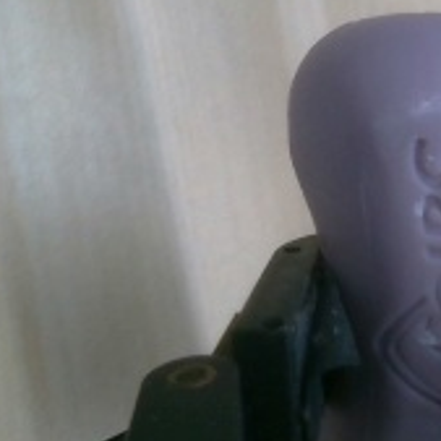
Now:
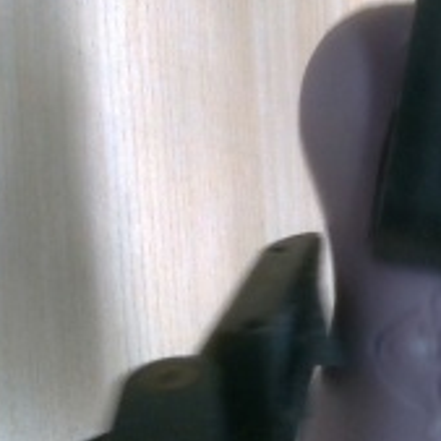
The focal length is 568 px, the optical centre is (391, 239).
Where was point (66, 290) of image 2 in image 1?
[144, 221]
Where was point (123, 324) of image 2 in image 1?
[207, 250]
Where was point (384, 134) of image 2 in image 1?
moved
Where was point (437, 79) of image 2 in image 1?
moved
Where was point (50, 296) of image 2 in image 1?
[130, 228]
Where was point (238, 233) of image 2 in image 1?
hidden
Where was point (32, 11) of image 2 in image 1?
out of view
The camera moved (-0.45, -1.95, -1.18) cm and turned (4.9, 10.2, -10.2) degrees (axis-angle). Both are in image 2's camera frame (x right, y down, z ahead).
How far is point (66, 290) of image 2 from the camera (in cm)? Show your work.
Match in image 1: (144, 221)
Lens distortion: small
With the camera's turn undone = (144, 221) rotated by (-4.9, -10.2, 10.2) degrees = (17, 213)
Disparity in y = 213 − 290 = -77 px
Pixels from centre = 213 − 239 = -26 px
Depth = (focal length × move down − pixels from centre × move ahead) ÷ disparity = (568 × (-1.95) − (-26) × (-1.18)) ÷ (-77) = (-1107.6 − 30.68) ÷ (-77) = -1138.28 ÷ (-77) = 14.8 cm
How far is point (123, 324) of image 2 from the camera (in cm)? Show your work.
Match in image 1: (207, 250)
Lens distortion: small
With the camera's turn undone = (207, 250) rotated by (-4.9, -10.2, 10.2) degrees = (83, 256)
Disparity in y = 256 − 324 = -68 px
Pixels from centre = 256 − 239 = 17 px
Depth = (focal length × move down − pixels from centre × move ahead) ÷ disparity = (568 × (-1.95) − 17 × (-1.18)) ÷ (-68) = (-1107.6 − (-20.06)) ÷ (-68) = -1087.54 ÷ (-68) = 16.0 cm
